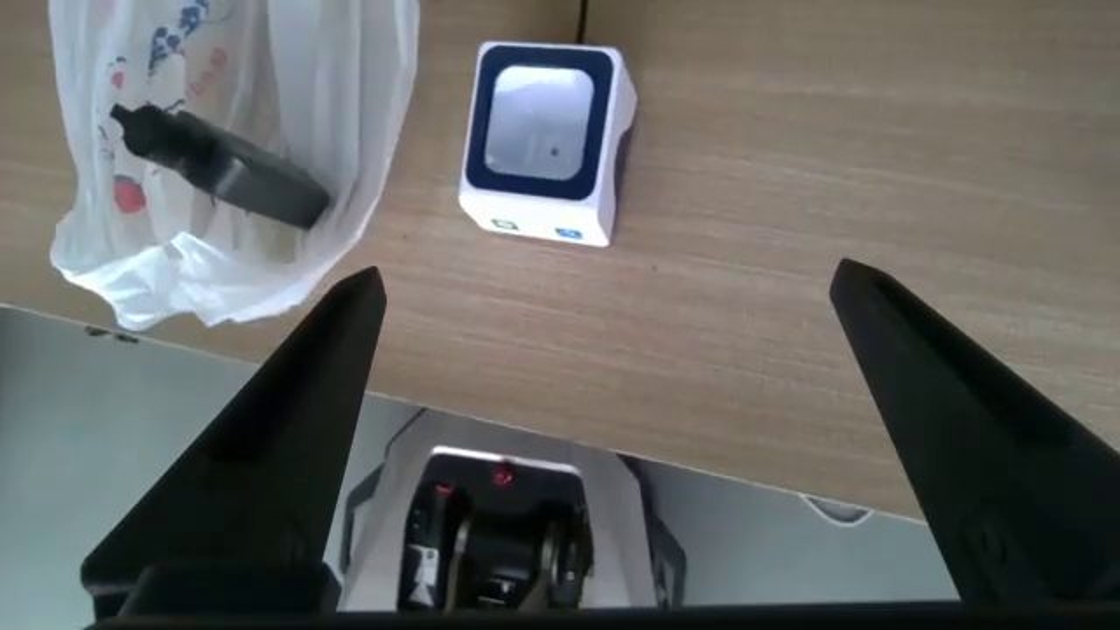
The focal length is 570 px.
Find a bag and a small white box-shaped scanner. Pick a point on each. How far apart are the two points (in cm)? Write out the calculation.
Bag: pixel (286, 69), depth ≈ 45.8 cm
Small white box-shaped scanner: pixel (553, 104), depth ≈ 34.6 cm
Offset in the image plane ≈ 22.8 cm
Depth offset = 45.8 - 34.6 = 11.2 cm
Straight-line distance = √(offset in the image plane² + depth offset²) = √(22.8² + 11.2²) = 25.4 cm
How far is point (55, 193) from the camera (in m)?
0.508
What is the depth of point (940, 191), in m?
0.348
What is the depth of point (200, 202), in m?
0.390
